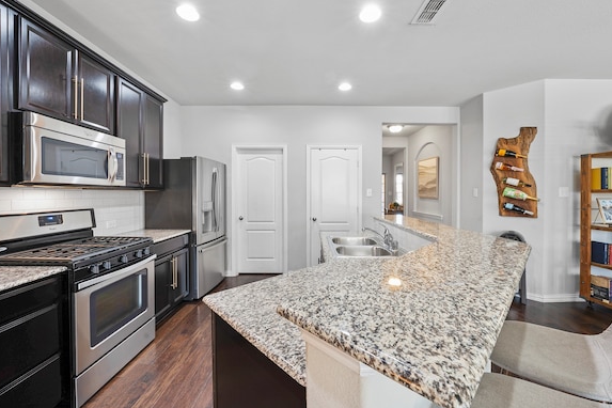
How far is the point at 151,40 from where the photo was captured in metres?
2.52

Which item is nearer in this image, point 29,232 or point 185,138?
point 29,232

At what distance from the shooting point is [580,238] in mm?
3269

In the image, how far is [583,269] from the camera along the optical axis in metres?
3.23

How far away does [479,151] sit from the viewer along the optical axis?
385 centimetres

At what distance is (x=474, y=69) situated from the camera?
121 inches

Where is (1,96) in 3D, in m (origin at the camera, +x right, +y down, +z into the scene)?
(-1.67, -0.59, 1.67)

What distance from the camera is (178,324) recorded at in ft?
9.57

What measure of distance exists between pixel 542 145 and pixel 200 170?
153 inches

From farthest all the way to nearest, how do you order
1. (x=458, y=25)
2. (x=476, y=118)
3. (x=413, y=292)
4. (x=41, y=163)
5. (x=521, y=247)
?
(x=476, y=118) → (x=458, y=25) → (x=41, y=163) → (x=521, y=247) → (x=413, y=292)

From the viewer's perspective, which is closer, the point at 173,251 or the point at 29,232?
the point at 29,232

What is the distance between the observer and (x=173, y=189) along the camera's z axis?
11.3 feet

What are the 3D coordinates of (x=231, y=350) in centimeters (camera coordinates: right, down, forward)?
(-24, 47, 97)

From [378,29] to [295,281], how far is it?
6.82ft

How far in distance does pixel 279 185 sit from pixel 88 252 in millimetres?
2808

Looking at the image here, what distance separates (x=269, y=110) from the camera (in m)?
4.34

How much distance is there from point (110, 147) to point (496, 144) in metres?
4.10

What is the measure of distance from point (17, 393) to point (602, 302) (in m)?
4.61

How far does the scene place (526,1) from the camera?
6.54 feet

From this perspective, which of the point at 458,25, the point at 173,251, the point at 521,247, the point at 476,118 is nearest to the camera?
the point at 521,247

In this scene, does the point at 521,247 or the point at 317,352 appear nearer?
the point at 317,352

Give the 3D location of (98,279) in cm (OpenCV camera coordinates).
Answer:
(-127, 46, 187)

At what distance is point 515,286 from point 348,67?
2.81 m
